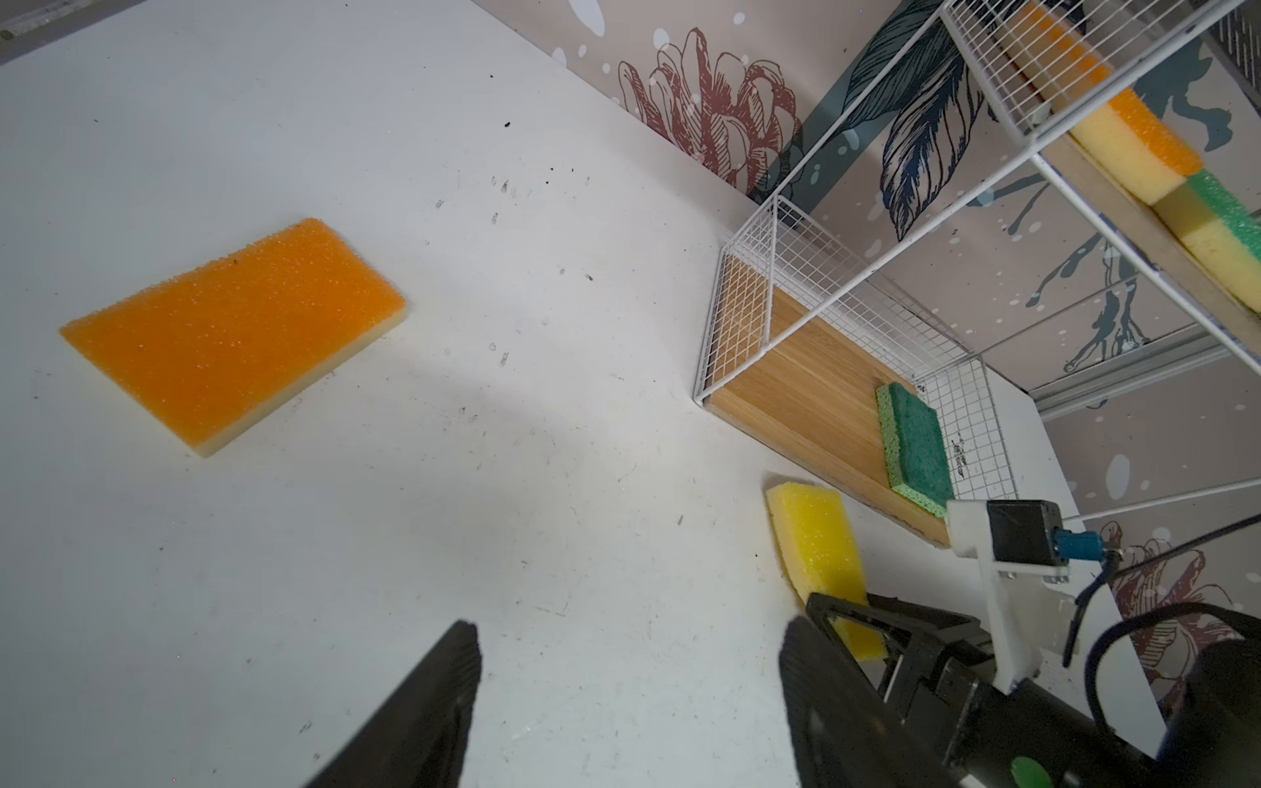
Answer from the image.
the orange sponge at (217, 343) real width: 7.1 centimeters.
the yellow sponge at (808, 510) depth from viewpoint: 33.9 centimeters.
larger camera distance the orange sponge at (217, 343) or the green sponge at (917, 461): The green sponge.
the orange sponge at (217, 343) / the green sponge at (917, 461) distance: 52.2 centimeters.
